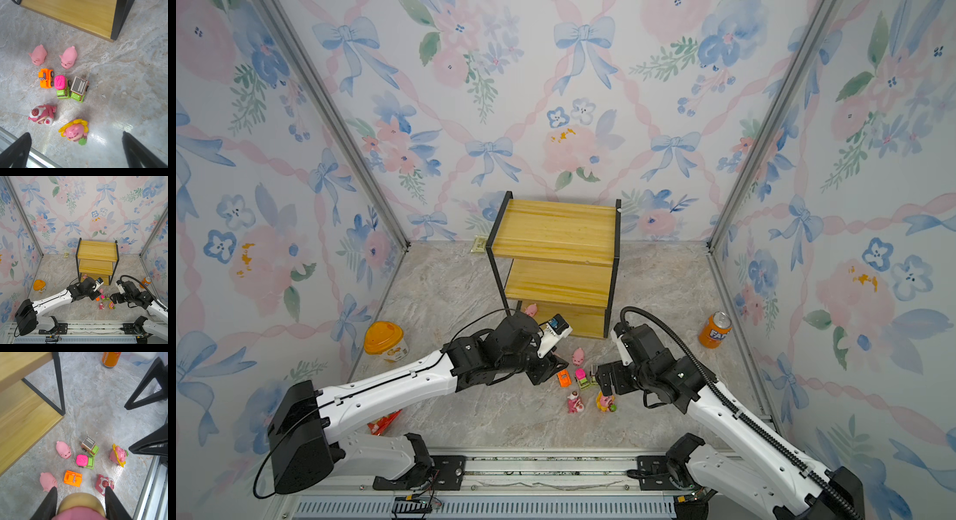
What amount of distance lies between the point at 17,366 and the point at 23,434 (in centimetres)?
17.9

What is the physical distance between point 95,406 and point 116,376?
0.571 feet

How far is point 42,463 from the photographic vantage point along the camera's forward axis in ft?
0.81

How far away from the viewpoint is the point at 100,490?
213 mm

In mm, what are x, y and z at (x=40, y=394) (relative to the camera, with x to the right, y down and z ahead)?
(-144, -127, 304)

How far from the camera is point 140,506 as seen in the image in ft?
0.80

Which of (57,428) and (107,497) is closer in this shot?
(107,497)

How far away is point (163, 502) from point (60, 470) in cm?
28.3

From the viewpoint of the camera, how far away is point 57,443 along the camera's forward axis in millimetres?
247

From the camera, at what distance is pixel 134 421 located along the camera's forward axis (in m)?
0.33

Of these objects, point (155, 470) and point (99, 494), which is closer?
point (99, 494)

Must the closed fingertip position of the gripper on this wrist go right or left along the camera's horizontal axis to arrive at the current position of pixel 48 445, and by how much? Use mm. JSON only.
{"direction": "left", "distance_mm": 98}

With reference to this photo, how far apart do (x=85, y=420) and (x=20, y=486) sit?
24.5cm

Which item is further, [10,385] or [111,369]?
[111,369]

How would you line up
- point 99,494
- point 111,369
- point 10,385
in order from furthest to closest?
point 111,369
point 99,494
point 10,385

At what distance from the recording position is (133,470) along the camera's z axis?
10.78 inches

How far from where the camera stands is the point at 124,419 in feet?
1.08

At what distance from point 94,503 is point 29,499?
21.0 centimetres

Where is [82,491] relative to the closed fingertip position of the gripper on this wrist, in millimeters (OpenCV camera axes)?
(1, 79, 144)

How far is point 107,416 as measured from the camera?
1.067 feet

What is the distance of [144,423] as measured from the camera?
33.5 centimetres

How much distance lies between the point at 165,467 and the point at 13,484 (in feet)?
1.39

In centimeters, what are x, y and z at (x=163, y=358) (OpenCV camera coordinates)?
(34.3, -31.5, 42.9)

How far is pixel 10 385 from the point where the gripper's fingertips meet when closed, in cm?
14.9

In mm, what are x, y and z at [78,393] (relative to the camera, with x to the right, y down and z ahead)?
(-22, -143, 342)

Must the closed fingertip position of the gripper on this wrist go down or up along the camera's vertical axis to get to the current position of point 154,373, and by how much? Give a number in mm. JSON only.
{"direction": "up", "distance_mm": 143}

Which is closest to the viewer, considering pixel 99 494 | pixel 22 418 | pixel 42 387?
pixel 99 494
